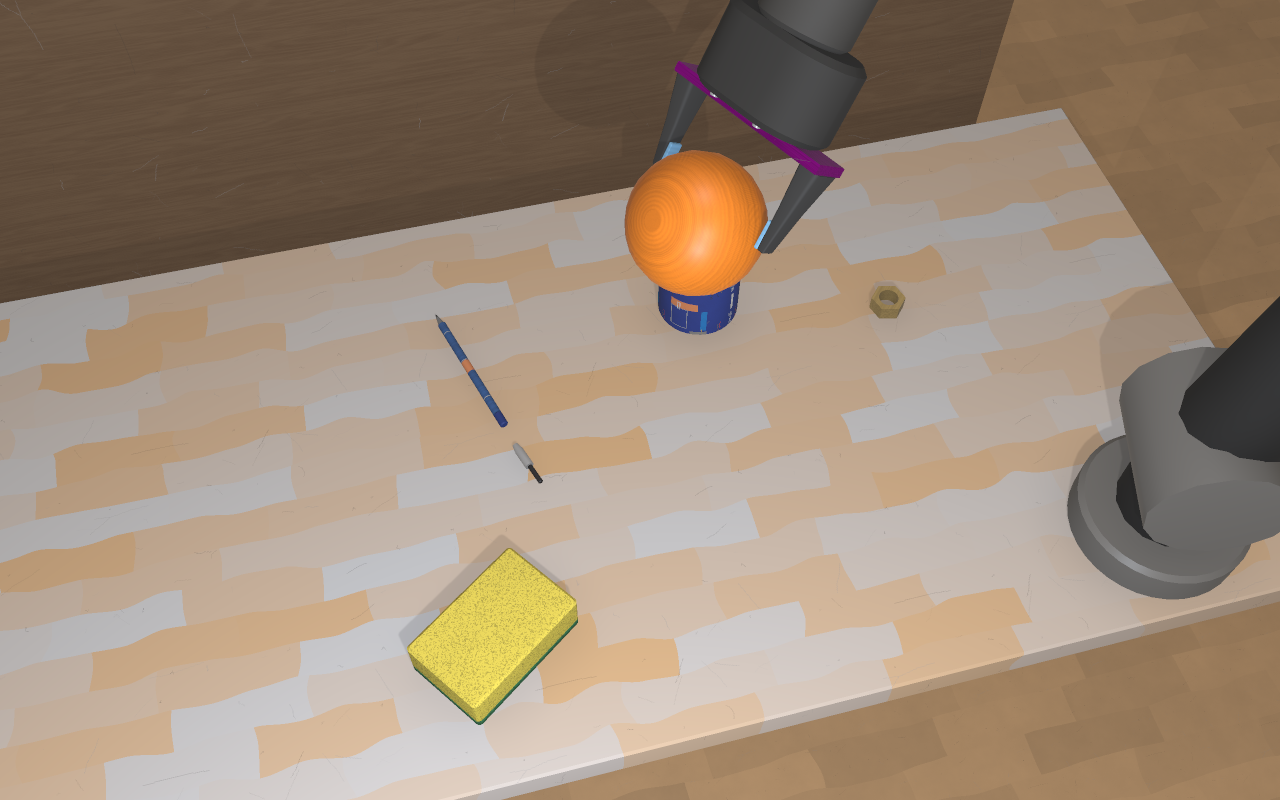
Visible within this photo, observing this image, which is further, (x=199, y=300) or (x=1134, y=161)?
(x=1134, y=161)

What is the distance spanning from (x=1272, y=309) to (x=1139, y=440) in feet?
0.46

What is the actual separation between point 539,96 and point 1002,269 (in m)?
0.48

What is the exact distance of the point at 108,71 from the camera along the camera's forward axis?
42.79 inches

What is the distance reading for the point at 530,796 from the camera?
149.0cm

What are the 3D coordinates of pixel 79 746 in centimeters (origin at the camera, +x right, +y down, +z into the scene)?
(-38.9, 24.0, 85.8)

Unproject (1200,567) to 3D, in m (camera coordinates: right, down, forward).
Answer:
(0.409, 0.122, 0.903)

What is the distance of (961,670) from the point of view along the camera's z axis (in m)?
0.90

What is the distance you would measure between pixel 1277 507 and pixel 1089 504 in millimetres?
137

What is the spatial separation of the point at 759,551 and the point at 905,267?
31.9 cm

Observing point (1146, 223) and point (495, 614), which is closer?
point (495, 614)

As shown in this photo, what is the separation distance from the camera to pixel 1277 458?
810 mm

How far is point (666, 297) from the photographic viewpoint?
3.399 ft

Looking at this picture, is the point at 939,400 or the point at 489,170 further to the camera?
the point at 489,170

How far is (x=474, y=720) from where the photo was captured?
86.6 centimetres

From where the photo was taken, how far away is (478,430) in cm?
100.6

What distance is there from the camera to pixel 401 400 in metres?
1.02

